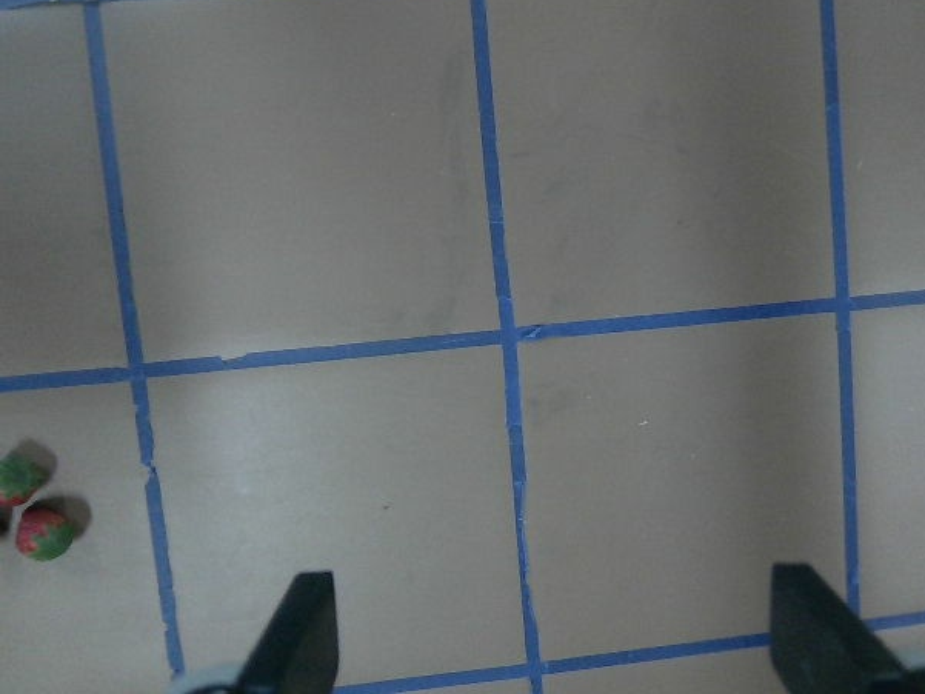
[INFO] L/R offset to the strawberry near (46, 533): left: 0.295 m
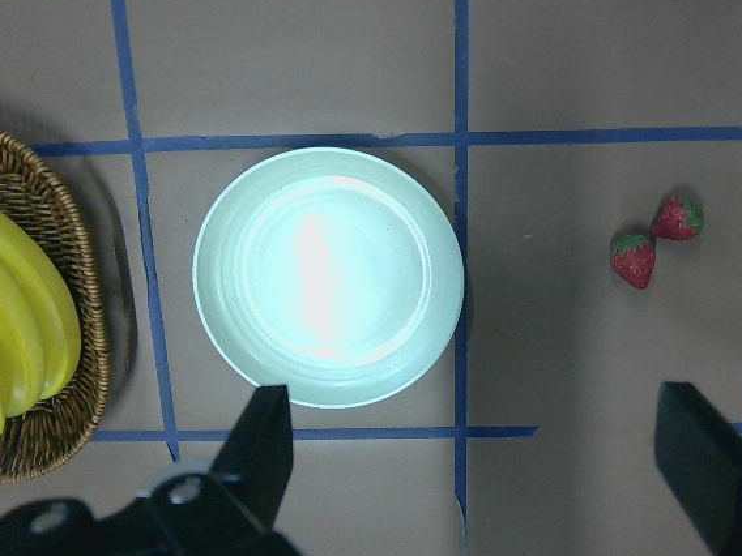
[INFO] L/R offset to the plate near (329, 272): left: 0.093 m
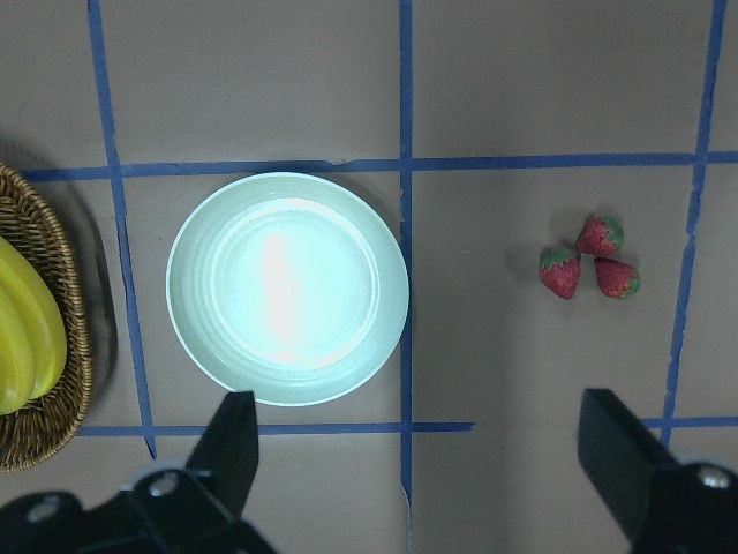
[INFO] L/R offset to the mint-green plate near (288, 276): left: 0.094 m
